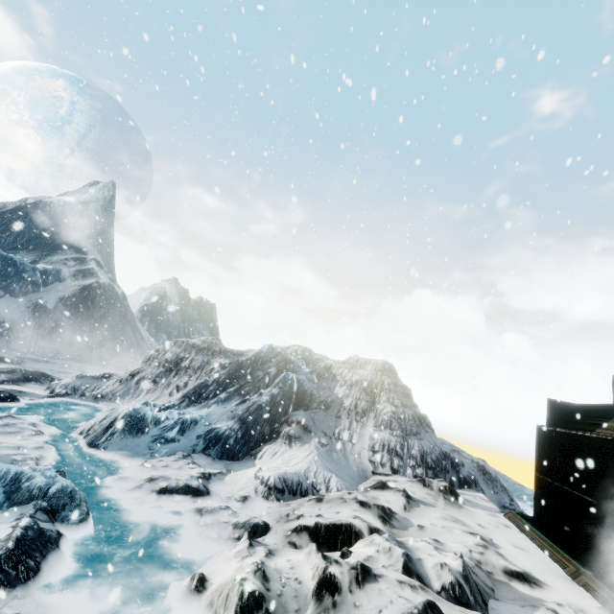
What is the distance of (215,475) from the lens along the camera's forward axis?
9852 mm

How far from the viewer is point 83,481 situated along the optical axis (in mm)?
8375

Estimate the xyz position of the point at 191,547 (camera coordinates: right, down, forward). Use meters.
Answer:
(-2.34, 4.87, 6.21)

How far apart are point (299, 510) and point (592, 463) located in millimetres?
7053

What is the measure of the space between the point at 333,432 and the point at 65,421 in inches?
447

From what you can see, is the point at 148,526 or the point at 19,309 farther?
the point at 19,309

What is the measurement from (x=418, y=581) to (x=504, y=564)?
8.06ft

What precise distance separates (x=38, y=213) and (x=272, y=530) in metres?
64.4

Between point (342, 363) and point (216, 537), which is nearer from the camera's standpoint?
point (216, 537)

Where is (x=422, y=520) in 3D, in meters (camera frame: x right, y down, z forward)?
(2.91, 5.38, 7.73)

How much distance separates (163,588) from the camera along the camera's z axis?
5.16m

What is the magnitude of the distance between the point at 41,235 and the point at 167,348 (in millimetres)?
44598

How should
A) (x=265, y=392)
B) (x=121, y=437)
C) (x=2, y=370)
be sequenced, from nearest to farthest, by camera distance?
(x=121, y=437)
(x=265, y=392)
(x=2, y=370)

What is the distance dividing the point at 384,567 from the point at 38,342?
127 feet

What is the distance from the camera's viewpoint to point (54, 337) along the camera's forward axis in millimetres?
32781

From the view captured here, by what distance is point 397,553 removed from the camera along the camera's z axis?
5.27 metres

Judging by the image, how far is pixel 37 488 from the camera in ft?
19.4

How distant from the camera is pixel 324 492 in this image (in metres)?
9.72

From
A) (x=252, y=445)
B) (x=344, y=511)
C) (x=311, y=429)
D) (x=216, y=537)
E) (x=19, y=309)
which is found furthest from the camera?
(x=19, y=309)

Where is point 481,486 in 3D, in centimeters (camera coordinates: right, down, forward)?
(745, 770, 1313)

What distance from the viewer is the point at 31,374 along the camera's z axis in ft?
60.1

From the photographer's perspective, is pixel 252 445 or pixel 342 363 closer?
pixel 252 445

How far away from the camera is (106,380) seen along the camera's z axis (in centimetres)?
1903
